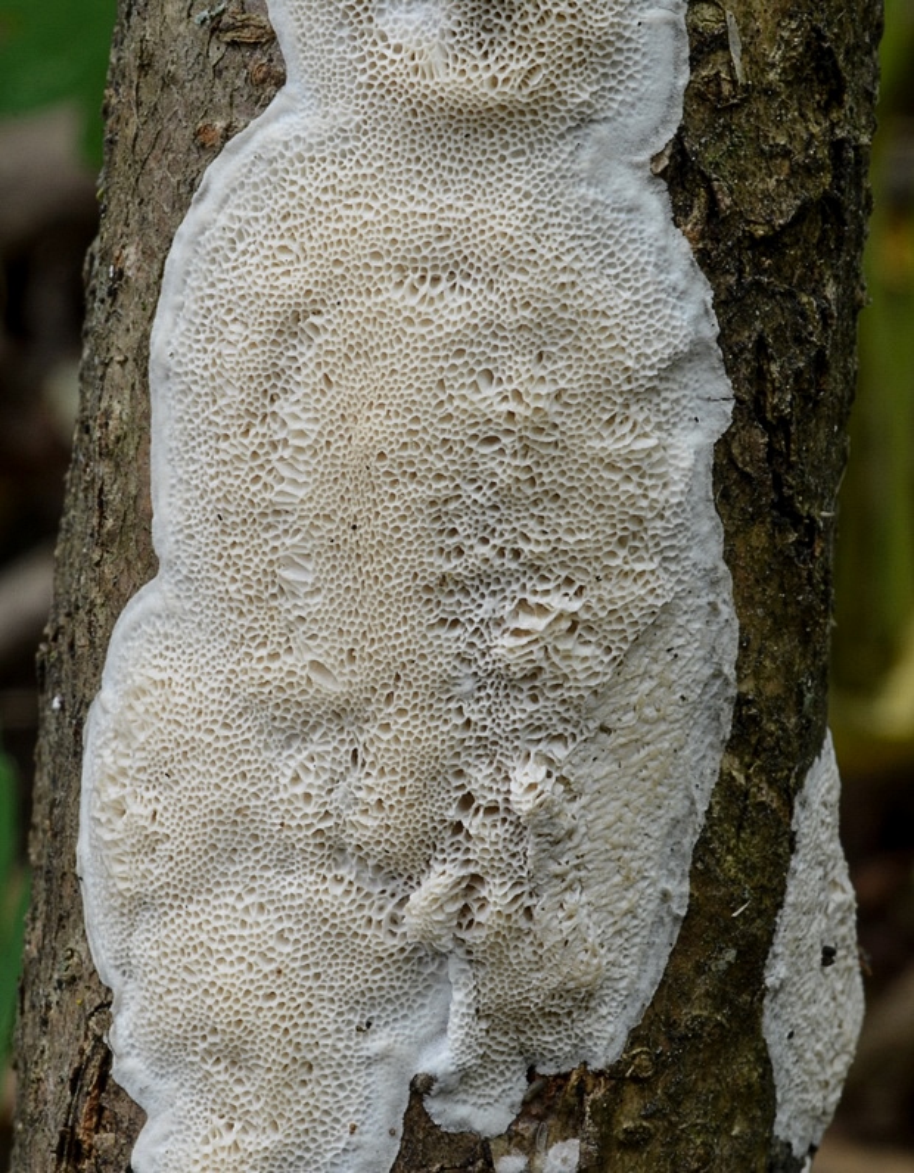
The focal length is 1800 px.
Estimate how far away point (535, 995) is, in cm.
12.1
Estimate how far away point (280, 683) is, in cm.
12.0
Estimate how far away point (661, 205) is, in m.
0.118
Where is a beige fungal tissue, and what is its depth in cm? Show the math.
Position in the image: (813, 970)
Opposite edges: (804, 1156), (827, 737)
Apparent size = sqrt((827 - 804)**2 + (1156 - 737)**2) = 420 px
Actual size ~ 3.1 cm
Distance from the camera = focal length * actual size / apparent size = 1800 * 3.1 / 420 = 13.3 cm
